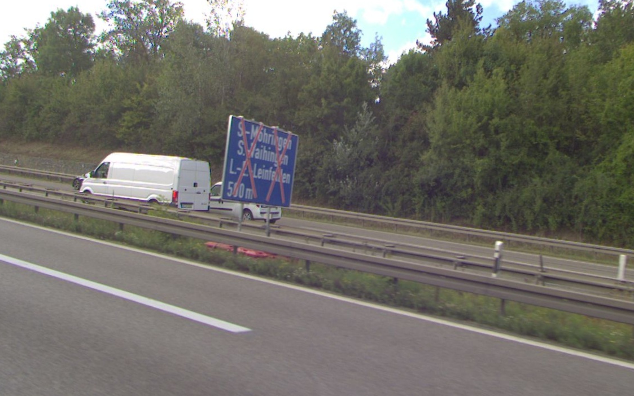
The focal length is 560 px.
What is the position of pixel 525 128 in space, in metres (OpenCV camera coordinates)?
(11.85, -3.75, 30.97)

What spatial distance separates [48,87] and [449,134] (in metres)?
42.5

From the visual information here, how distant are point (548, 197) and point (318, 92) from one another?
16.4 meters

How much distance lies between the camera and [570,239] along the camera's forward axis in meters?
27.8

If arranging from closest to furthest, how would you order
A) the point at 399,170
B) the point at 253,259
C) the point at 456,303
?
the point at 456,303
the point at 253,259
the point at 399,170

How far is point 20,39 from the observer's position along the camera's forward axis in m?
68.8

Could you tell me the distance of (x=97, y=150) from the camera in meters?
48.8

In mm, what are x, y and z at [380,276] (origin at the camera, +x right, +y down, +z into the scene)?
(1233, 1438, 10540)

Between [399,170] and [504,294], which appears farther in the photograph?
[399,170]

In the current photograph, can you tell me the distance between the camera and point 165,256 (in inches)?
478

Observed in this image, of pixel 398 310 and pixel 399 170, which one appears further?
pixel 399 170

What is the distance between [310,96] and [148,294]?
30871 millimetres

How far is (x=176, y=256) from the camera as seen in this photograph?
41.0 feet

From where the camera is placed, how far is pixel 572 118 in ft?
107

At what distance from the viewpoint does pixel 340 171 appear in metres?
34.3

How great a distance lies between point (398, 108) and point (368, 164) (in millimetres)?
4443

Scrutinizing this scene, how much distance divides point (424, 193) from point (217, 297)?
84.3 ft

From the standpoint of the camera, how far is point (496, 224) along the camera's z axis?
29925 millimetres

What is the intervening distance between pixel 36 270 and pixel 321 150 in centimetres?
2776

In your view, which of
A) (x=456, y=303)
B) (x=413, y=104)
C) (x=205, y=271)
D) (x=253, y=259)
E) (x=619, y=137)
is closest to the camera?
(x=456, y=303)

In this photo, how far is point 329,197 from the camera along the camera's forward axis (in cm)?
3514

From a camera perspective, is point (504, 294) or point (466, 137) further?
point (466, 137)

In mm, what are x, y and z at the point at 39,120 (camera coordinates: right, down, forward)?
(-26017, -6971, 54227)
